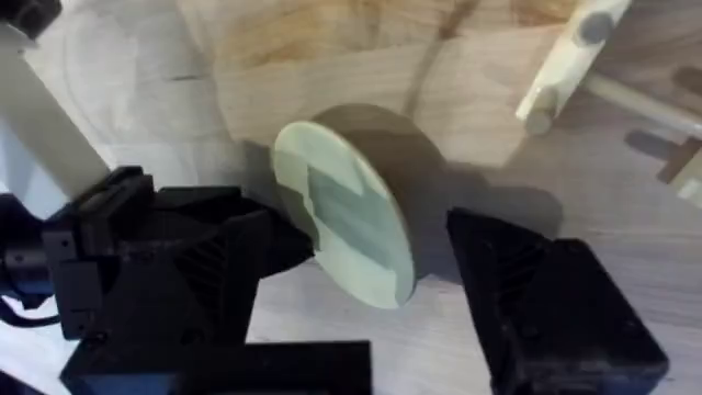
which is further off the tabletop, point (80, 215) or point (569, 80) Point (80, 215).
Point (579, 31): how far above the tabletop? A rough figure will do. 0.02 metres.
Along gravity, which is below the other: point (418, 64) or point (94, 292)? Point (418, 64).
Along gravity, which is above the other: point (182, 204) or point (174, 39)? Point (182, 204).
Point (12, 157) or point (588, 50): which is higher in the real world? Point (12, 157).
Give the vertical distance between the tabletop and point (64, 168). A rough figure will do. 0.10 metres.
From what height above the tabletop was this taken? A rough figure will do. 0.20 metres.
